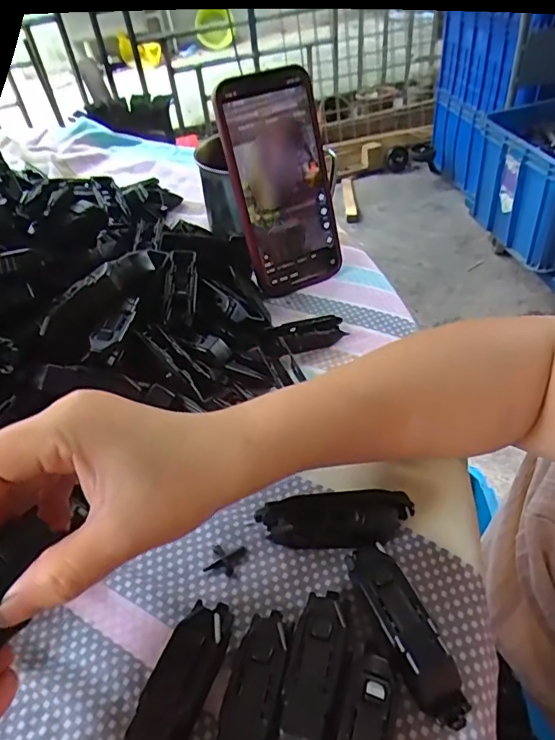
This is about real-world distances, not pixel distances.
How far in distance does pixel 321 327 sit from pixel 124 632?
231 mm

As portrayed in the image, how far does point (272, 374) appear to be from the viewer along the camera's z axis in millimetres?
357

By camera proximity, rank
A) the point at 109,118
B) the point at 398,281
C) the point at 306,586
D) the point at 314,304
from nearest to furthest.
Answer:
1. the point at 306,586
2. the point at 314,304
3. the point at 398,281
4. the point at 109,118

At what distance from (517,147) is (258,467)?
160.6 cm

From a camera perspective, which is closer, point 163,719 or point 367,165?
point 163,719

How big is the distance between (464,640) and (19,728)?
0.657 feet

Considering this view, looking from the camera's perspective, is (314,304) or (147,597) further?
(314,304)

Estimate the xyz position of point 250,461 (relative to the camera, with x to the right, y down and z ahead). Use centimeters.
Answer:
(-1.1, 3.9, 22.6)

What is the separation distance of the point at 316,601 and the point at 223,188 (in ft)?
1.092

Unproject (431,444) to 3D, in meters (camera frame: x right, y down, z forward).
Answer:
(0.085, 0.041, 0.293)

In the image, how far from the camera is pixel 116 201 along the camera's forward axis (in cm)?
45.0

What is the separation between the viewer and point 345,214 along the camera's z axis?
219.4 cm

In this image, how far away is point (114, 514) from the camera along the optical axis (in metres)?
0.196

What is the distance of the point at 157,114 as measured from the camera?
2195 mm

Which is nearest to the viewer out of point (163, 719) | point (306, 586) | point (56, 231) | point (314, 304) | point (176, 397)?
point (163, 719)

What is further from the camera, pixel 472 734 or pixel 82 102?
pixel 82 102

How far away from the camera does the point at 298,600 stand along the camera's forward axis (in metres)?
0.259

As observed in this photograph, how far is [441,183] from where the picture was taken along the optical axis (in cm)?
236.8

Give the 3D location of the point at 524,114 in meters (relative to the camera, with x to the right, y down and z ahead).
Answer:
(0.774, -0.802, 1.671)

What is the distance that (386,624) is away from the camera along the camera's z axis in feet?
0.753

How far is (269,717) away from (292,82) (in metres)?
0.396

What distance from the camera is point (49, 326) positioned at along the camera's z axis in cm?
33.3

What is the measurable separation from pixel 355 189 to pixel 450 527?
233.6 cm
